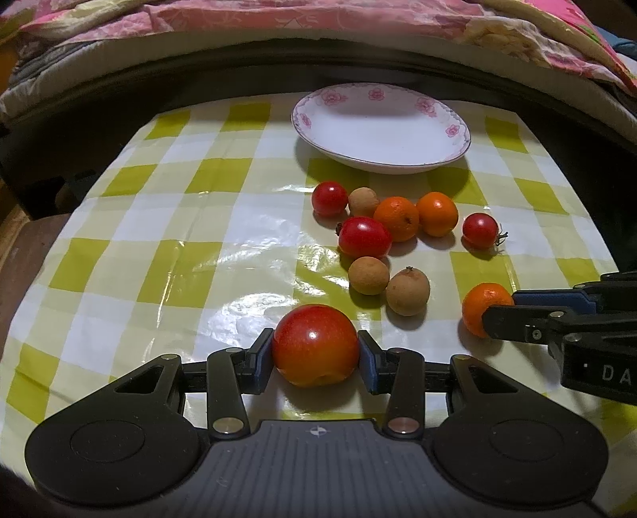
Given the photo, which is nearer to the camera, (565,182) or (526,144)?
(565,182)

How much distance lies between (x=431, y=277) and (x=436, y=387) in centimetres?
11.3

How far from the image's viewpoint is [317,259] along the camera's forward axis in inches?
8.14

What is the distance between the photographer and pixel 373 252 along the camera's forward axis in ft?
0.626

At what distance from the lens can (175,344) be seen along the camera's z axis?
6.53 inches

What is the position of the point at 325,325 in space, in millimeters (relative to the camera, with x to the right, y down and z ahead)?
(3, 24, 128)

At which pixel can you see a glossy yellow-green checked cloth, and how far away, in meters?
(191, 247), 0.212 meters

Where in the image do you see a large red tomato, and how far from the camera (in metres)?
(315, 344), 0.122 metres

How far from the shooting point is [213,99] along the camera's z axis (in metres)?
0.349

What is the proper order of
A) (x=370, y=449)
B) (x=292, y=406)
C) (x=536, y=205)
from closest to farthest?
(x=370, y=449), (x=292, y=406), (x=536, y=205)

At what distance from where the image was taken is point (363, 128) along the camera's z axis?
0.301m

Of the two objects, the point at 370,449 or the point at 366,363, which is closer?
the point at 370,449

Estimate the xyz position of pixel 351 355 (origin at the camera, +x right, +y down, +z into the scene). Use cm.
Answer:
(1.4, 3.8, 12.7)

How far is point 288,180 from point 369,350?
0.184 metres

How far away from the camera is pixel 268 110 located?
0.332m

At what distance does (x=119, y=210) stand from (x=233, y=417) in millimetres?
261

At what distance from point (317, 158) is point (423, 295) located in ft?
0.582

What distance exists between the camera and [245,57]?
1.021 feet

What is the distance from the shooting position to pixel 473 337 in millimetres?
169
